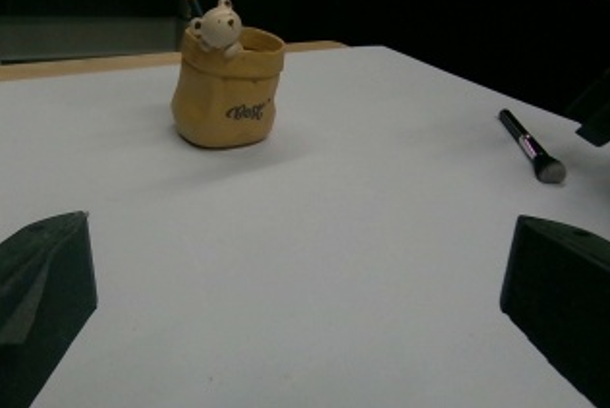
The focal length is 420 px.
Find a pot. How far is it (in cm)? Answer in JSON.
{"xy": [226, 95], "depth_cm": 30.3}
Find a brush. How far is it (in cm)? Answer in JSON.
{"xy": [527, 147], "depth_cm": 40.9}
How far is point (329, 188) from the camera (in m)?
0.310
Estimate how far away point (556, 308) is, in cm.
7.6
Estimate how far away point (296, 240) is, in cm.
25.6
